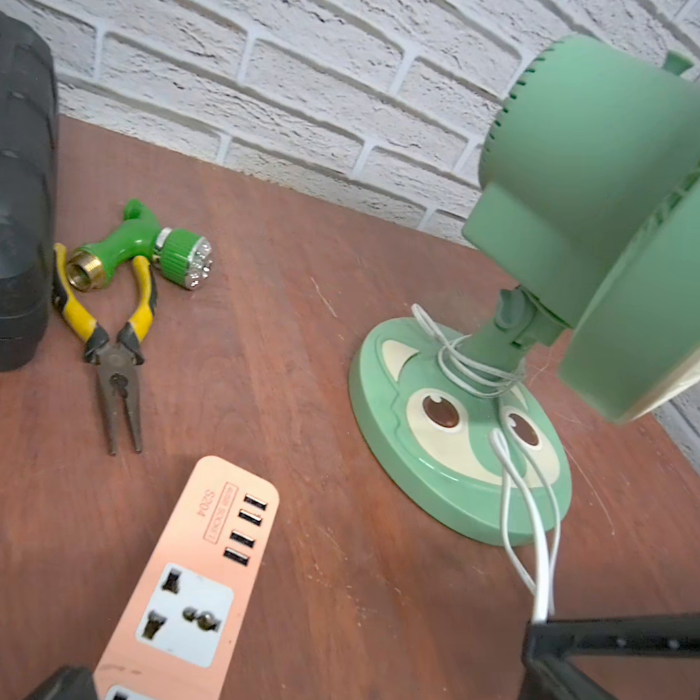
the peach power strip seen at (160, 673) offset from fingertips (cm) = 5.9 to the left; 7.5 down; 5.2 forward
